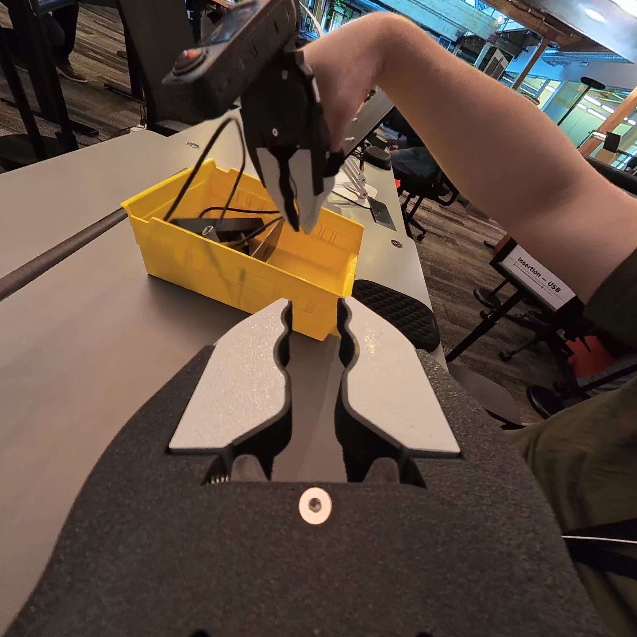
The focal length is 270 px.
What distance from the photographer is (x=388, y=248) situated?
68.0 centimetres

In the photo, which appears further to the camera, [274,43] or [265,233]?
[265,233]

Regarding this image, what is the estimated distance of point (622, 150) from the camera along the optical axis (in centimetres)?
456.1

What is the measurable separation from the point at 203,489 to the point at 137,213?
1.197 ft

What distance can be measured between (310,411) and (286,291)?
0.488 feet

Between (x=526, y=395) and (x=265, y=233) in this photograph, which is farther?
(x=526, y=395)

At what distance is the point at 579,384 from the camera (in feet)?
5.867

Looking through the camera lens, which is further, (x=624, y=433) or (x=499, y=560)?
(x=624, y=433)

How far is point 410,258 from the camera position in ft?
2.248

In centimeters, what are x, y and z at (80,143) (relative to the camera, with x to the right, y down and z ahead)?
(-156.4, -115.0, 175.6)

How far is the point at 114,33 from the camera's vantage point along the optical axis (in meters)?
3.688

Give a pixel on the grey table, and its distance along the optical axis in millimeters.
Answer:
[79, 330], 290 millimeters

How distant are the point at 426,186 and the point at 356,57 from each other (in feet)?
6.568

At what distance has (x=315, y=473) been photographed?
0.903ft

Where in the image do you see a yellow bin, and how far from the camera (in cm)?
(241, 275), 32.9 cm

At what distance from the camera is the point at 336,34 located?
8.75 inches

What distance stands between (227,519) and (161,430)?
3.0 cm

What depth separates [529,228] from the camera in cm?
29.3

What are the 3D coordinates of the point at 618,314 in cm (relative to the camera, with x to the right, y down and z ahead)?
(30.9, -0.4, 27.6)
